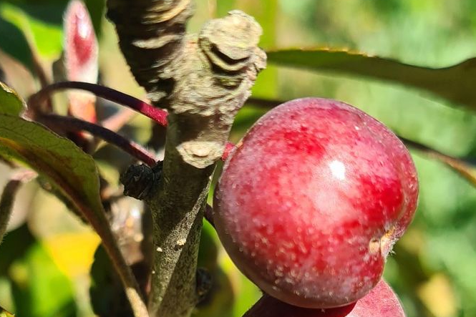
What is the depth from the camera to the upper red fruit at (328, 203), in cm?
13.9
